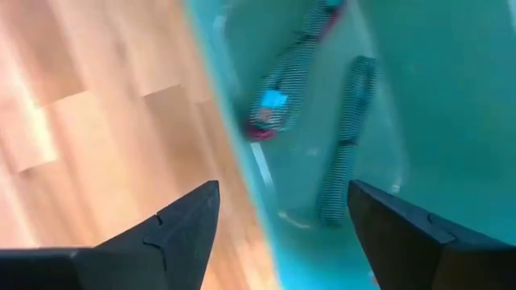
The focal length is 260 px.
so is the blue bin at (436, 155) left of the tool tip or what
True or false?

False.

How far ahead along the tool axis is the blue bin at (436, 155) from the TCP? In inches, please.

Approximately 4.8 in.

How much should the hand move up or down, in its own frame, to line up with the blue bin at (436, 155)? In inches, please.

Down by 1.5 in.

